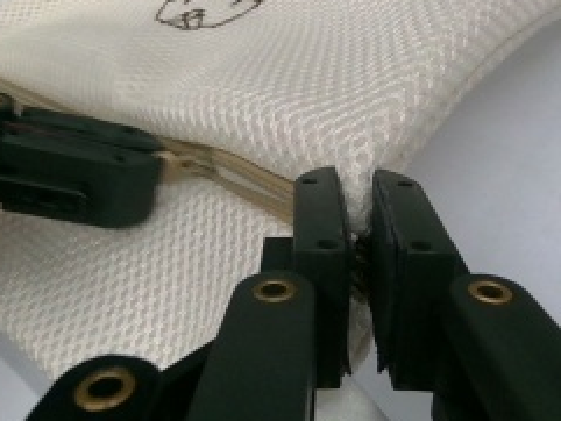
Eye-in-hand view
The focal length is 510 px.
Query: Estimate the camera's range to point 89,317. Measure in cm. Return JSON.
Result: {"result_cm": 15.5}
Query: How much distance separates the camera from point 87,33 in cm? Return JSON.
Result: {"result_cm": 23.7}
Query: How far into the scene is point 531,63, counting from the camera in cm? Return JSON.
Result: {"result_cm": 19.2}
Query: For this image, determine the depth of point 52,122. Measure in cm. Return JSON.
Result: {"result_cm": 14.2}
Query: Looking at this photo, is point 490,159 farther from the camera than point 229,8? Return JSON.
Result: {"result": false}
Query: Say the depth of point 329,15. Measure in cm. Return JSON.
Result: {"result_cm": 19.6}
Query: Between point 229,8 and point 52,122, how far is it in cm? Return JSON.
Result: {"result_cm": 11.3}
